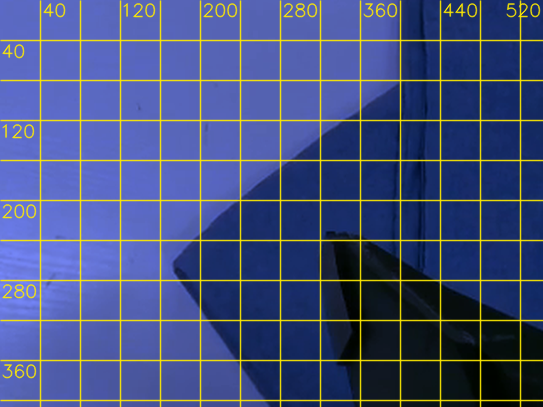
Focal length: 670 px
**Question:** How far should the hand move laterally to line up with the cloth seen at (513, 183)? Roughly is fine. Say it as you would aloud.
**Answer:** right by twenty-three centimetres

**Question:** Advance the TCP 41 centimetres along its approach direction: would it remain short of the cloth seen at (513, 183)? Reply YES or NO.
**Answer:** NO

